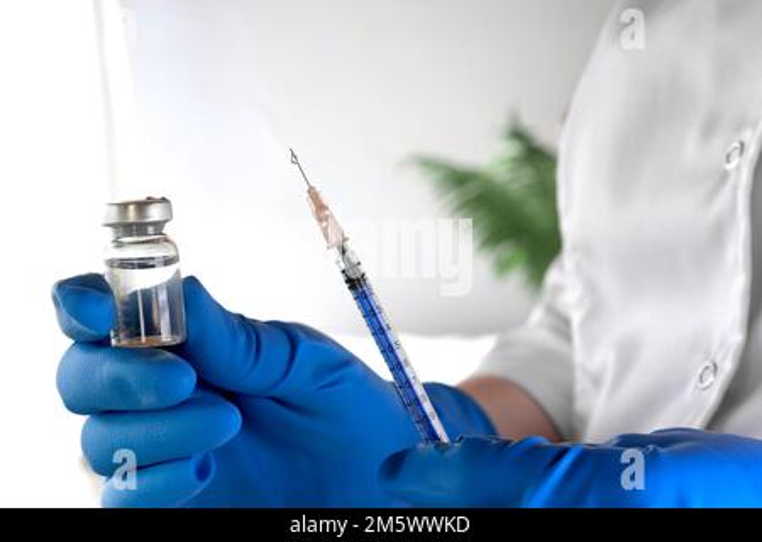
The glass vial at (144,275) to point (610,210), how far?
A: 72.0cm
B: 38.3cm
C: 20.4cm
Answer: C
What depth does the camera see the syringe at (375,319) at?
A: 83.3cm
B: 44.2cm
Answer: B
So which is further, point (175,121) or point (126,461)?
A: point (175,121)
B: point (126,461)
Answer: A
